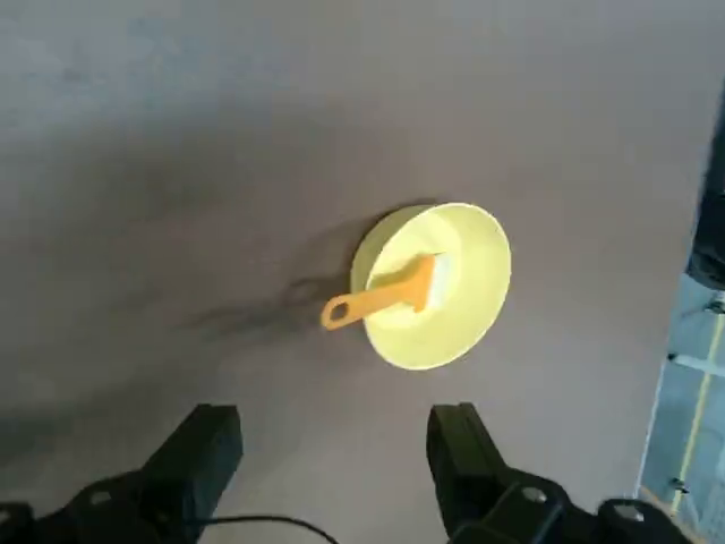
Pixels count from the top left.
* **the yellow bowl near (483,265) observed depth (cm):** 32.7
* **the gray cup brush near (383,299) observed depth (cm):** 27.3
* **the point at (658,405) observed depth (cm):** 237.3
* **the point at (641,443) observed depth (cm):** 63.8
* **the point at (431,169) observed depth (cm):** 30.9
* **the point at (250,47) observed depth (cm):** 23.1
